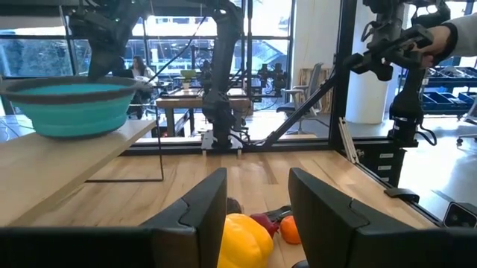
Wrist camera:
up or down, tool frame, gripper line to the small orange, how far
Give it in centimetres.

down: 20.0 cm

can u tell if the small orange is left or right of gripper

right

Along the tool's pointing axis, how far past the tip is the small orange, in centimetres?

19.5 cm

